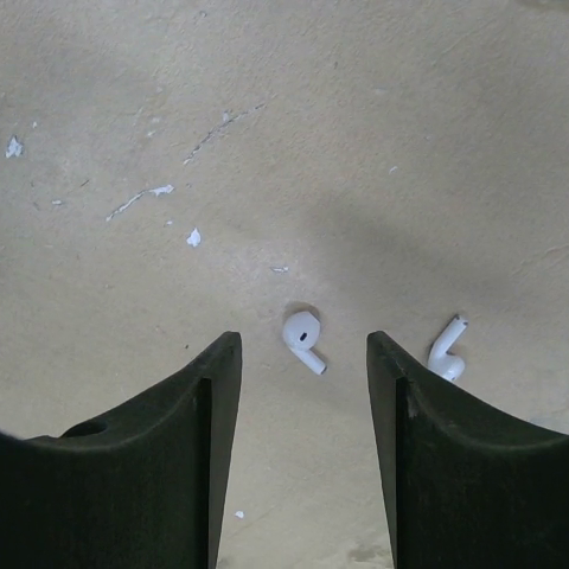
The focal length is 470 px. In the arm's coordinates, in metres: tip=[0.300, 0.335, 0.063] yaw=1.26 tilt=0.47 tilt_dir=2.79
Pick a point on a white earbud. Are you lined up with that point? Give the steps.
White earbud: pixel (301, 332)
Going straight down, the gripper lands at: (302, 279)
Gap right in the picture ≈ -0.001 m
Gap up in the picture ≈ -0.024 m
Picture right, in the arm's axes = (cos(yaw), sin(yaw)) = (cos(1.26), sin(1.26)) = (0.306, 0.952)
Picture up, in the arm's axes = (-sin(yaw), cos(yaw)) = (-0.952, 0.306)
Move = gap right * picture right + gap up * picture up = -0.001 * (0.306, 0.952) + (-0.024) * (-0.952, 0.306) = (0.023, -0.008) m
Target = tip + move = (0.300, 0.335) + (0.023, -0.008) = (0.323, 0.327) m
Distance to move = sqrt(0.023^2 + (-0.008)^2) = 0.024 m
Lined up (within 0.02 m)? 0.024 >= 0.02, so no
